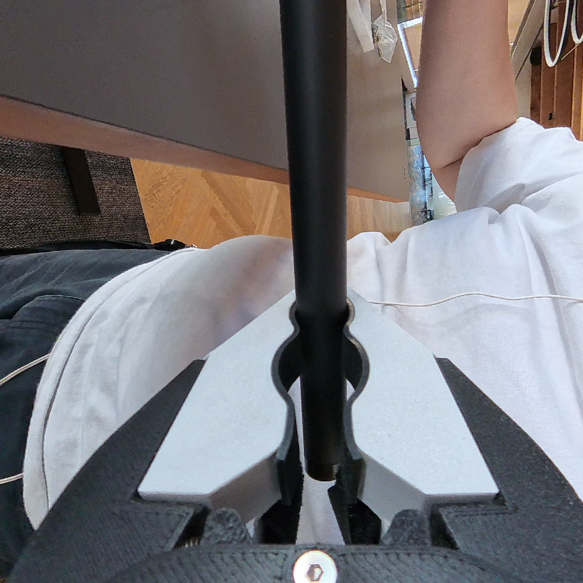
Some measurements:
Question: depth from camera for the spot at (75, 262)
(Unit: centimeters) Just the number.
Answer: 40

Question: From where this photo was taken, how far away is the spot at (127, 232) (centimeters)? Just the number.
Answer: 138

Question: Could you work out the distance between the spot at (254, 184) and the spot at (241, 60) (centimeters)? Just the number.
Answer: 153

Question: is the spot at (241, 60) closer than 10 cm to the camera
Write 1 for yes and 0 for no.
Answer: 0

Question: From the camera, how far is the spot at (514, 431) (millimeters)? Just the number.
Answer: 68

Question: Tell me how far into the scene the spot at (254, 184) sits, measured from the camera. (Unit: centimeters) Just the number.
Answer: 170

